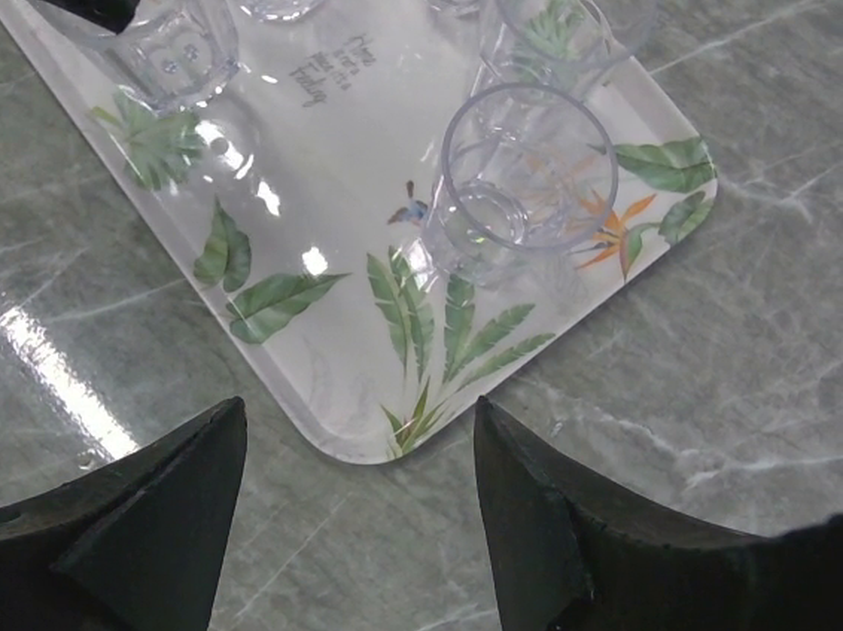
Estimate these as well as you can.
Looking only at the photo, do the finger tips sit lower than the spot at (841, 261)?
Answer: Yes.
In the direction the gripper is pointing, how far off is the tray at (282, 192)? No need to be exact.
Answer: That'd be 21 centimeters.
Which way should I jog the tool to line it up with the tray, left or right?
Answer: Pretty sure it's left.
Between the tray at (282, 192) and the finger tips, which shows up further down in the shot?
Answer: In the shot, the finger tips appear further down.
